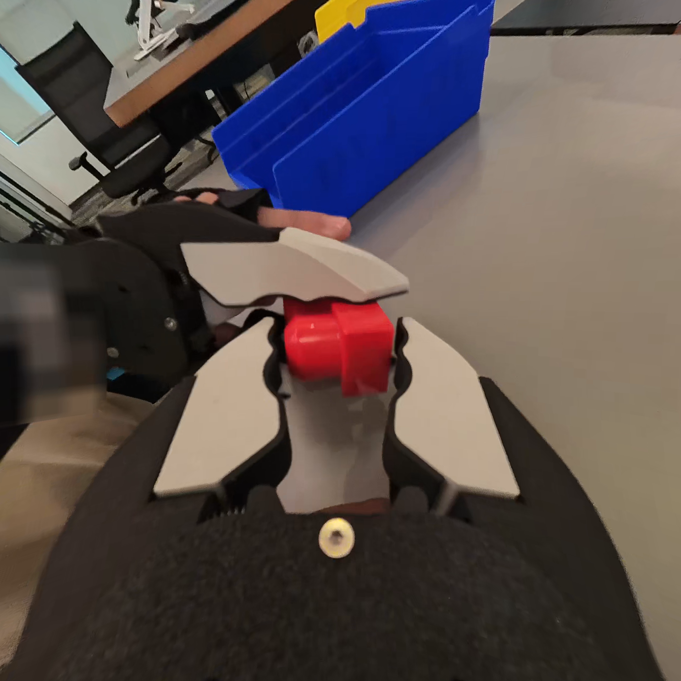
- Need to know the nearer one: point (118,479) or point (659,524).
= point (118,479)
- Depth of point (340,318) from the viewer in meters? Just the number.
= 0.108
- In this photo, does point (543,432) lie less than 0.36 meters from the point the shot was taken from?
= Yes.
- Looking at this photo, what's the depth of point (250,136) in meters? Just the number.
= 0.405
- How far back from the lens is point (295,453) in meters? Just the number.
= 0.224
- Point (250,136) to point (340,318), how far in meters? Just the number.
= 0.428
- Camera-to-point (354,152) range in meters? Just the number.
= 0.292
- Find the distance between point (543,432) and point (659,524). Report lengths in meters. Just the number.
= 0.057
